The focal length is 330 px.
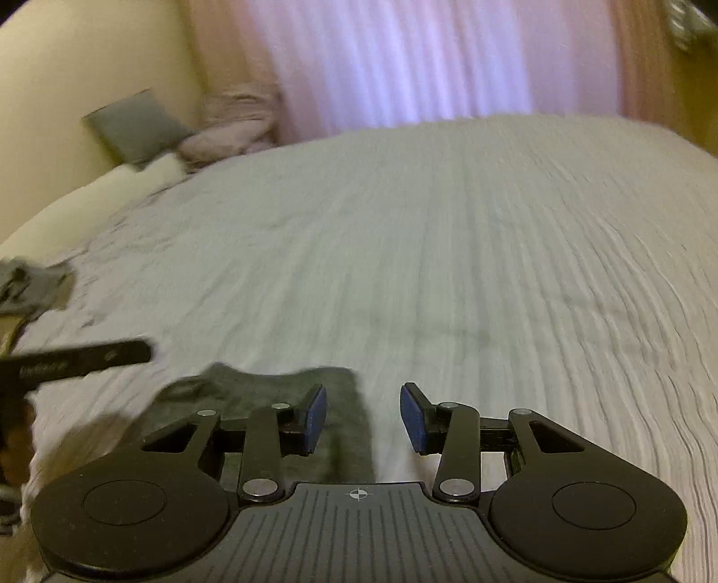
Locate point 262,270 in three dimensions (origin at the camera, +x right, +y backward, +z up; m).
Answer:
(-0.120, -0.433, 0.051)

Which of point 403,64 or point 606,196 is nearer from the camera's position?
point 606,196

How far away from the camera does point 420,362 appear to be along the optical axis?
24.8cm

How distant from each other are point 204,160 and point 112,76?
717mm

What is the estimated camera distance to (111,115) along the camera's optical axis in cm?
101.2

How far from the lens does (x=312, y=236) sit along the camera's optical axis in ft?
1.560

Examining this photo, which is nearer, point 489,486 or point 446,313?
point 489,486

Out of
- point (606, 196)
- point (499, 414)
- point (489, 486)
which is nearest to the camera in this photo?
point (489, 486)

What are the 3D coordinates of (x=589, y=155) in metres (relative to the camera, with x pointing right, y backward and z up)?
(0.469, -0.485, 0.303)

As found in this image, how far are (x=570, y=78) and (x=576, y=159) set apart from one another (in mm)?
1121

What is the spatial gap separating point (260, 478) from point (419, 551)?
35mm

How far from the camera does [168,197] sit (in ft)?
3.348

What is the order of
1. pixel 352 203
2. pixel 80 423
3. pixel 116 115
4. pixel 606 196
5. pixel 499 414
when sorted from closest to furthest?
1. pixel 499 414
2. pixel 80 423
3. pixel 606 196
4. pixel 352 203
5. pixel 116 115

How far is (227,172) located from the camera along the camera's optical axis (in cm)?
103.8

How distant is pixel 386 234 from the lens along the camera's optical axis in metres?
0.418

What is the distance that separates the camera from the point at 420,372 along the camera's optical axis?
24.0 cm

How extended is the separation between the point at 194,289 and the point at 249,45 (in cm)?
168.7

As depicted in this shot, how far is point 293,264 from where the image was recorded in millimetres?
421

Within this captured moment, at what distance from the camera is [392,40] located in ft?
3.990

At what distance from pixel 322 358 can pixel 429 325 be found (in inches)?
3.69

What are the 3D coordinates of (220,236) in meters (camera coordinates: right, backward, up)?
(-0.252, -0.589, 0.138)

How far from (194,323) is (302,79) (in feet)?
5.298

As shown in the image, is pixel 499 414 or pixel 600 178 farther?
pixel 600 178
